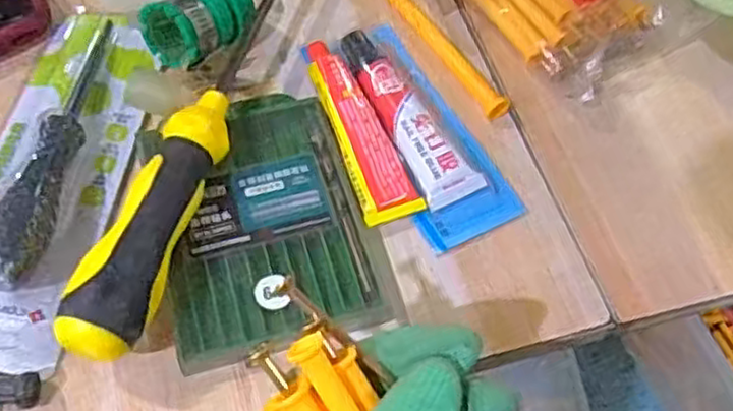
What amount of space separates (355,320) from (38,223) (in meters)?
0.130

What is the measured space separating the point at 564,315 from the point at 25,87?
0.872ft

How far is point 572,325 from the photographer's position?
0.994 feet

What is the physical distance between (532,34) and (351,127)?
11.5cm

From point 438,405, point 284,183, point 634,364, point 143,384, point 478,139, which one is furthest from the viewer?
point 634,364

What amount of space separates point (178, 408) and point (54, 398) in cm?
4.7

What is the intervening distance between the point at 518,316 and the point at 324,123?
12.2cm

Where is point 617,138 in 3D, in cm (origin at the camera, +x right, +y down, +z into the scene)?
(12.4, -3.3, 36.1)

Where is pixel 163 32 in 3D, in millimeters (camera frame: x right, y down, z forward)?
(-92, -79, 332)

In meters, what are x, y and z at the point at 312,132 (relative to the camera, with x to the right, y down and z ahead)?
(-0.025, -0.033, 0.335)

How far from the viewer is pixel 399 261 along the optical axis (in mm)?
314

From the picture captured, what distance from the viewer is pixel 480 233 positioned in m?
0.323

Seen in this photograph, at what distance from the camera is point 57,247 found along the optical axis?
0.980 feet

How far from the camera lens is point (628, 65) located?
38.1cm

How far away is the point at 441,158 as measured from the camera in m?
0.329

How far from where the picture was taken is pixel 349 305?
0.292 m

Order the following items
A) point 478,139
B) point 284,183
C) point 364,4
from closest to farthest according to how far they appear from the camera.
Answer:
point 284,183
point 478,139
point 364,4

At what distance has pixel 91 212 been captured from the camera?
12.31 inches

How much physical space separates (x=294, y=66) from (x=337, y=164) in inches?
2.71

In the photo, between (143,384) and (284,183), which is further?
(284,183)

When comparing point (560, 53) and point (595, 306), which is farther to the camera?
point (560, 53)

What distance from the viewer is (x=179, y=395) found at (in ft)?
0.919

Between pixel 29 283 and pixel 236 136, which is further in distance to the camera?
pixel 236 136
